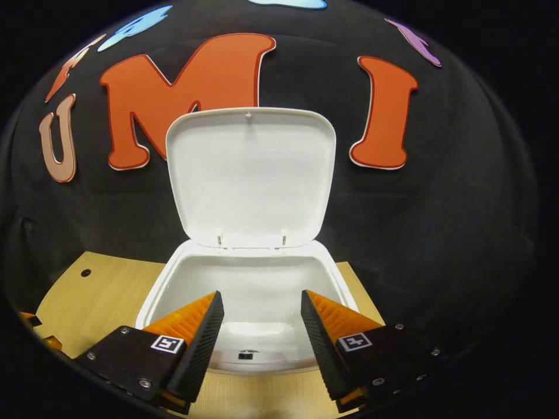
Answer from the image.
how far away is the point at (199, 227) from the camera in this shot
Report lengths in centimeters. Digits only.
23.8
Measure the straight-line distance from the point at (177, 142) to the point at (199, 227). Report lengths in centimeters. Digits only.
13.2
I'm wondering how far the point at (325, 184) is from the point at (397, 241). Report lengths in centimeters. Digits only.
50.0
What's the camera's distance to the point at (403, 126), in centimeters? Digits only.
30.4
